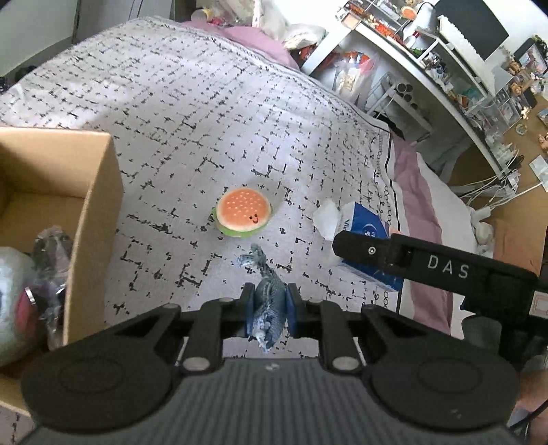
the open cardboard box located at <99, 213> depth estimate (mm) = 150
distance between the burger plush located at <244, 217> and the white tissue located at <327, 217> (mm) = 105
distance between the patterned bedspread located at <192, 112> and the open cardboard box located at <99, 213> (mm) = 240
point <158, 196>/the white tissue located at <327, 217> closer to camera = point <158, 196>
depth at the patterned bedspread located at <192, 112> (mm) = 331
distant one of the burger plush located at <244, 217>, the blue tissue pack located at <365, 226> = burger plush
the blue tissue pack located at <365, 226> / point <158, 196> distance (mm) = 203
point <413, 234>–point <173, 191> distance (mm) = 420
